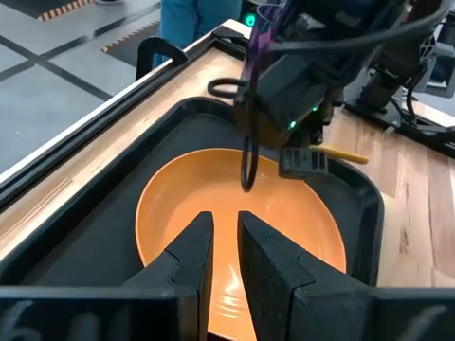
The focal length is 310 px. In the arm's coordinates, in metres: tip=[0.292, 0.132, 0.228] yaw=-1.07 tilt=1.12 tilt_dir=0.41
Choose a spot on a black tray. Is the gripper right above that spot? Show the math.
Black tray: at (133, 165)
Where the gripper would land: below the image
Gap right in the image ≈ -0.064 m
Gap up in the image ≈ 0.238 m
Image right, in the arm's axes = (cos(yaw), sin(yaw)) = (cos(-1.07), sin(-1.07)) = (0.480, -0.877)
Image up, in the arm's axes = (-sin(yaw), cos(yaw)) = (0.877, 0.480)
Move = gap right * image right + gap up * image up = -0.064 * (0.480, -0.877) + 0.238 * (0.877, 0.480) = (0.178, 0.170) m
New position = tip + move = (0.292, 0.132) + (0.178, 0.170) = (0.470, 0.302) m
Length of the move = sqrt(0.178^2 + 0.170^2) = 0.246 m
Lined up (within 0.02 m)? 0.246 >= 0.02, so no
